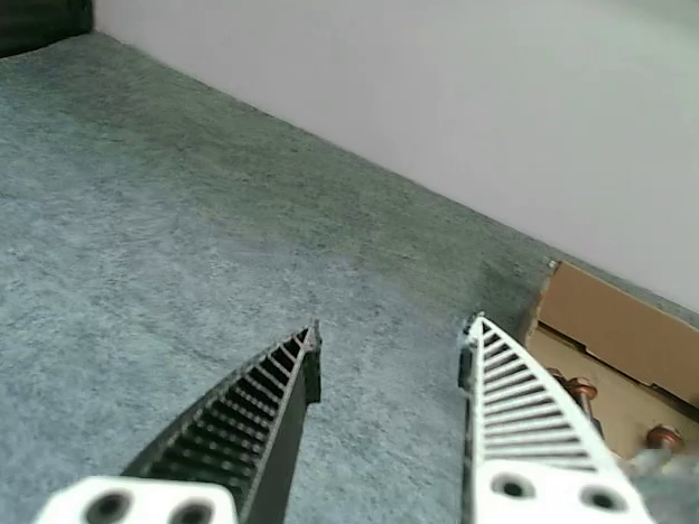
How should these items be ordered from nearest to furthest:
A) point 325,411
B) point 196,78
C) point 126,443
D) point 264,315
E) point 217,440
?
point 217,440, point 126,443, point 325,411, point 264,315, point 196,78

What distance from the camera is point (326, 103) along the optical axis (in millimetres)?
509

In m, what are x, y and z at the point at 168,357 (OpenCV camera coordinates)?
(-0.103, 0.054, 0.288)

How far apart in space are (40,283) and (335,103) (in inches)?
12.43

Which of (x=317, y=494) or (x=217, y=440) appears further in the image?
(x=317, y=494)

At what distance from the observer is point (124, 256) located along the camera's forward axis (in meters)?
0.335

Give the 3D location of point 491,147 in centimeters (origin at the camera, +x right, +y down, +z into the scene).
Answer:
(13.2, -10.7, 47.1)

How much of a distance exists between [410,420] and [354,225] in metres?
0.183

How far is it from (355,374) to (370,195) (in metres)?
0.207

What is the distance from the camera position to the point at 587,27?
0.395 meters

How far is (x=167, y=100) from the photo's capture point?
50.0 centimetres

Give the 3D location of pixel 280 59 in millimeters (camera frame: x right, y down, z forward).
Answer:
(-69, -201, 504)

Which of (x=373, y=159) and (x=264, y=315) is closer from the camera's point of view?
(x=264, y=315)

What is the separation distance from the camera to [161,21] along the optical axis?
0.531m

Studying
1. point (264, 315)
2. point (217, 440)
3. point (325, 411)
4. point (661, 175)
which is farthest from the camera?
point (661, 175)

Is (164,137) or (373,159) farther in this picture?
(373,159)

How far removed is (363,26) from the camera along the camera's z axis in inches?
17.99

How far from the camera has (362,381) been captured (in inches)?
12.29

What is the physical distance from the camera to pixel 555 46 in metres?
0.410

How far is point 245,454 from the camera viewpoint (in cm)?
8.8

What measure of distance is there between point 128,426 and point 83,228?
0.155 m

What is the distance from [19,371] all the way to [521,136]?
415 mm

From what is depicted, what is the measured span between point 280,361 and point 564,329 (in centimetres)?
32.3
